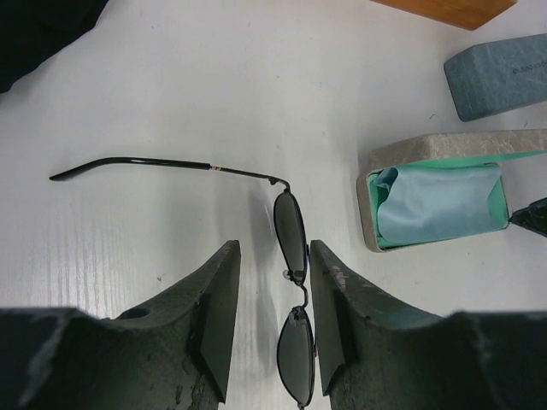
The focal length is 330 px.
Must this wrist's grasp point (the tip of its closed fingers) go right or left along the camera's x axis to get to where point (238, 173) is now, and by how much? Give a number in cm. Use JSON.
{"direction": "left", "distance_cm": 2.7}

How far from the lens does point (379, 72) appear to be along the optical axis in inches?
11.97

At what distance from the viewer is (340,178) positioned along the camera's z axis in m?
0.28

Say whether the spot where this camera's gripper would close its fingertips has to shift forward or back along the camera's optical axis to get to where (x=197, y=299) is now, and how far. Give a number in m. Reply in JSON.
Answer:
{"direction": "back", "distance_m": 0.066}

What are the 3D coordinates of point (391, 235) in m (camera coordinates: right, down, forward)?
(0.094, 0.026, 0.278)

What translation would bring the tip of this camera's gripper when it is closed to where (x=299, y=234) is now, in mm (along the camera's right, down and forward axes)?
(15, -1, 53)

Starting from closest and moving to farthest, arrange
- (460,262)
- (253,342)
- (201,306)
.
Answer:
(201,306) < (253,342) < (460,262)

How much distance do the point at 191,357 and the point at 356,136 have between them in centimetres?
25.4

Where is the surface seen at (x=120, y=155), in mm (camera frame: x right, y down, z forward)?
(-104, -32, 218)

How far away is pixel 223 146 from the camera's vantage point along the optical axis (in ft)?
0.80

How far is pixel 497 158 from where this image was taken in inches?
10.21

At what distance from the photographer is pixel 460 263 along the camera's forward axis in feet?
1.03

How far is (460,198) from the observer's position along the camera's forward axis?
32.3 cm

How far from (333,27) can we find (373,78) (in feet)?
0.19

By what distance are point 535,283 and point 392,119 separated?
23.8 centimetres

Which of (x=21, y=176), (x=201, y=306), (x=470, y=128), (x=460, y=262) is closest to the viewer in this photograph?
(x=201, y=306)

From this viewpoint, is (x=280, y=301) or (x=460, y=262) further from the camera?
(x=460, y=262)

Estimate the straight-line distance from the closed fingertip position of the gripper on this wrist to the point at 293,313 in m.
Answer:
0.08

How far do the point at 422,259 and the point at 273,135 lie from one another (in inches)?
6.84

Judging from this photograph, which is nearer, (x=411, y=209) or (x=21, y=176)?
(x=21, y=176)

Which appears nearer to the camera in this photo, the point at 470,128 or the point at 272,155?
the point at 272,155

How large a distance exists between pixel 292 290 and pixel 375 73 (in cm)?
20.7

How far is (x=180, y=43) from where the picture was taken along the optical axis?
0.789 feet

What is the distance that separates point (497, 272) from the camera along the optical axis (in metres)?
0.33

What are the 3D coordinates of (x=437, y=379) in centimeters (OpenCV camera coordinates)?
(1.8, 2.0, 3.8)

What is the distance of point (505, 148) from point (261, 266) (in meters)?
0.19

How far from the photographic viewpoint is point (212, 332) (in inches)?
3.23
